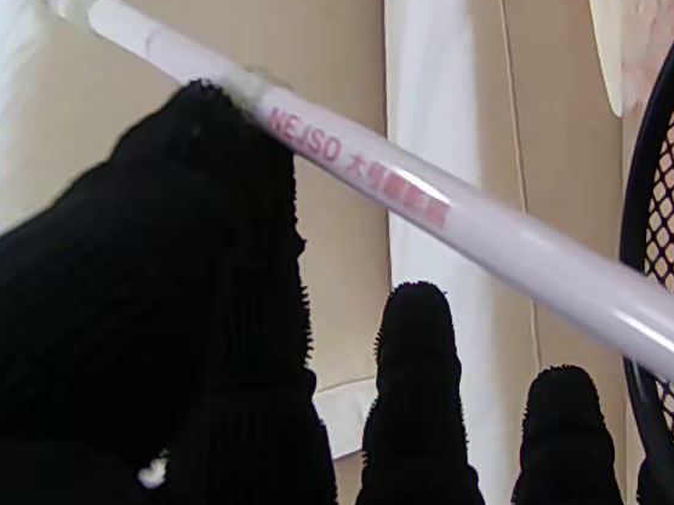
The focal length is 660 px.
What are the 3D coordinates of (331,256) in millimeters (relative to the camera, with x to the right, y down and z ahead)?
(-2, 1, 377)

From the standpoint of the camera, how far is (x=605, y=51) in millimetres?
411

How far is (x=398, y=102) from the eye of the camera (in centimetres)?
39.8

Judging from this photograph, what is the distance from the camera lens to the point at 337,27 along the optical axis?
40.8 centimetres

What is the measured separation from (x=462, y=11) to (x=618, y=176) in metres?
0.143

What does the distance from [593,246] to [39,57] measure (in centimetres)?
34.0

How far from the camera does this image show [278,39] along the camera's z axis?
40.1 centimetres

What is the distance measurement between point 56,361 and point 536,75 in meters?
0.396

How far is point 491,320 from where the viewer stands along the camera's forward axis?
371 millimetres

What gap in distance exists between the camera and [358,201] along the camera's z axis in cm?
38.7

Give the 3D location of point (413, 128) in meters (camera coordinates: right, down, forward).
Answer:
(0.047, -0.075, 0.392)

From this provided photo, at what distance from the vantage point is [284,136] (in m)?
0.101

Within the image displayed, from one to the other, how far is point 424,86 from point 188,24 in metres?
0.146

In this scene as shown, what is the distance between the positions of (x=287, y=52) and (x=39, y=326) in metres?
0.364

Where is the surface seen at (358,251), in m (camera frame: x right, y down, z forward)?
(0.013, -0.001, 0.379)

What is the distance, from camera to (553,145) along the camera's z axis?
39.8 cm

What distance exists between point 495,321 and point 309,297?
0.344 ft

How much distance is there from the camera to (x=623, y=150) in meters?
0.403
